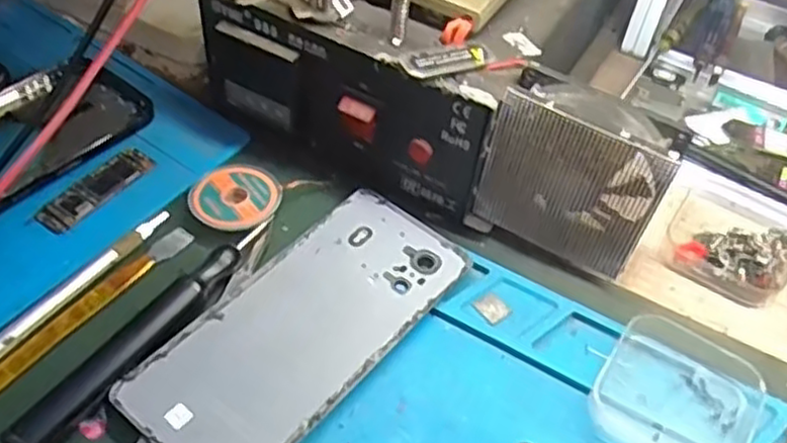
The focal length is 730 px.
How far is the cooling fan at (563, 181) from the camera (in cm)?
34.3
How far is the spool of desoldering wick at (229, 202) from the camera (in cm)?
36.8
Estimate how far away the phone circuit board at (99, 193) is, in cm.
36.9
